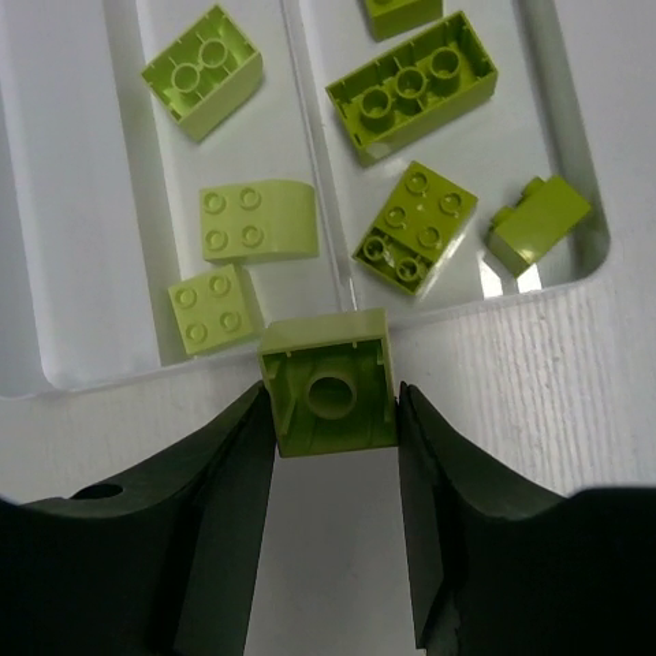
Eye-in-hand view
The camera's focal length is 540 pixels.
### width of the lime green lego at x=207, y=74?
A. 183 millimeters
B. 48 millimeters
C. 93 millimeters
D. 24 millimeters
B

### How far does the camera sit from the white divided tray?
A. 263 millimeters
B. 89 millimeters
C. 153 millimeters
A

